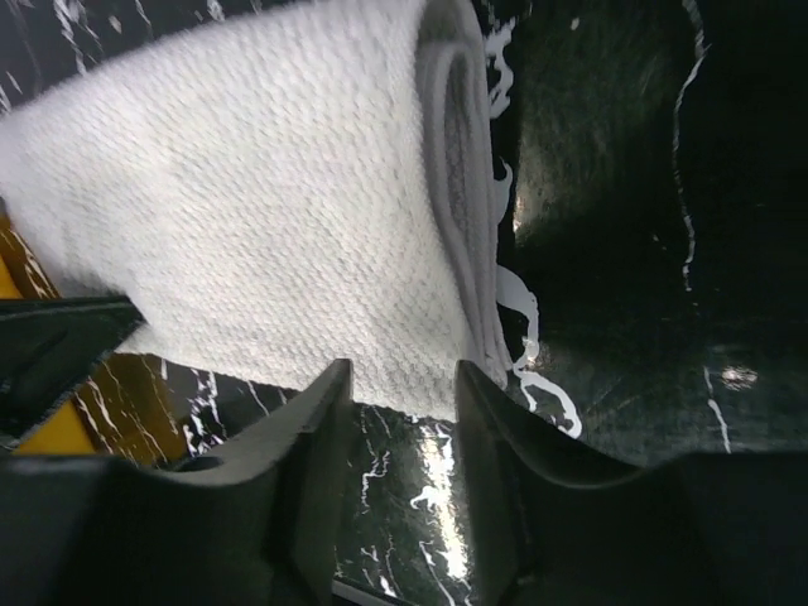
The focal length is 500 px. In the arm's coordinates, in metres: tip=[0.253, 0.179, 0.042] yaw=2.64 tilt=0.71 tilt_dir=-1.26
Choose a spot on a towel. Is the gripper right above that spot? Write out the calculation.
Towel: at (273, 176)
Going straight down, the gripper lands at: (422, 356)
Gap right in the image ≈ -0.053 m
Gap up in the image ≈ 0.054 m
Image right, in the arm's axes = (cos(yaw), sin(yaw)) = (cos(2.64), sin(2.64)) = (-0.877, 0.481)
Image up, in the arm's axes = (-sin(yaw), cos(yaw)) = (-0.481, -0.877)
Move = gap right · image right + gap up · image up = -0.053 · (-0.877, 0.481) + 0.054 · (-0.481, -0.877) = (0.021, -0.073) m
Goal = tip + move = (0.253, 0.179) + (0.021, -0.073) = (0.274, 0.106) m
Length of the move = √(0.021² + (-0.073)²) = 0.076 m
Lined up (within 0.02 m)? 0.076 ≥ 0.02, so no
